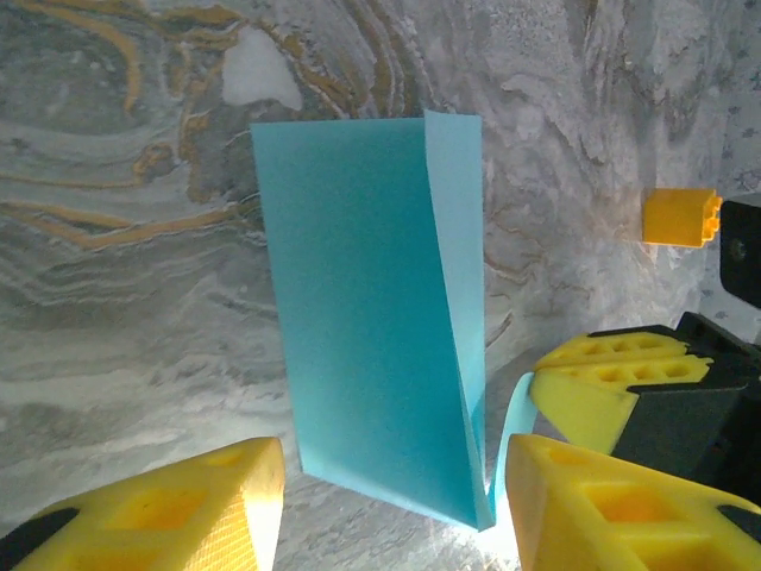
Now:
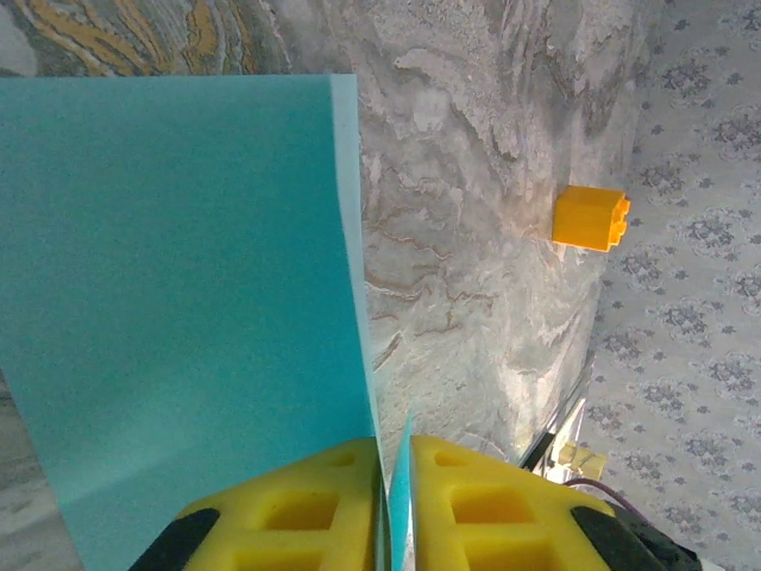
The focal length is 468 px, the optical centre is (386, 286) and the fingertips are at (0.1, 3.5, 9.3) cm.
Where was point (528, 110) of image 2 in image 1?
[612, 119]
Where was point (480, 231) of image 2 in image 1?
[575, 227]
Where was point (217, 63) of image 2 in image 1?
[390, 95]
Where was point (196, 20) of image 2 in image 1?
[379, 68]
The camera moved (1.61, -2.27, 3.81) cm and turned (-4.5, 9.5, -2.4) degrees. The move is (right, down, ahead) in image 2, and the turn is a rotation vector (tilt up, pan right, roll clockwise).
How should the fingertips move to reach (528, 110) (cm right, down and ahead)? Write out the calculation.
In image 1: (612, 119)
Lens distortion: small
Without the rotation = (612, 119) rotated by (4.5, -9.5, 2.4) degrees = (535, 96)
Disparity in y = 96 - 110 = -14 px
Pixels from centre = 96 - 286 = -190 px
Depth = (focal length × move down - pixels from centre × move ahead) / disparity = (468 × (-2.27) - (-190) × 3.81) / (-14) = (-1062.36 - (-723.9)) / (-14) = -338.46 / (-14) = 24.2 cm
Right of the camera = (x - centre x) × depth / focal length = (528 - 386) × 24.2 / 468 = 7.3 cm
Down from the camera = (y - centre y) × depth / focal length = (110 - 286) × 24.2 / 468 = -9.1 cm
From the fingertips = (right, down, depth) - fingertips = (7.3, -9.1, 24.2) - (0.1, 3.5, 9.3) = (7.2, -12.6, 14.9) cm
Is that point where the fingertips would close? no
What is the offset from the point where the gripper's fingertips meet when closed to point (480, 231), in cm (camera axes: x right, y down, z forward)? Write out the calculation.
In image 1: (575, 227)
Lens distortion: small
Without the rotation = (575, 227) rotated by (4.5, -9.5, 2.4) degrees = (494, 199)
Disparity in y = 199 - 231 = -32 px
Pixels from centre = 199 - 286 = -87 px
Depth = (focal length × move down - pixels from centre × move ahead) / disparity = (468 × (-2.27) - (-87) × 3.81) / (-32) = (-1062.36 - (-331.47)) / (-32) = -730.89 / (-32) = 22.8 cm
Right of the camera = (x - centre x) × depth / focal length = (480 - 386) × 22.8 / 468 = 4.6 cm
Down from the camera = (y - centre y) × depth / focal length = (231 - 286) × 22.8 / 468 = -2.7 cm
From the fingertips = (right, down, depth) - fingertips = (4.6, -2.7, 22.8) - (0.1, 3.5, 9.3) = (4.5, -6.2, 13.5) cm
Is that point where the fingertips would close? no
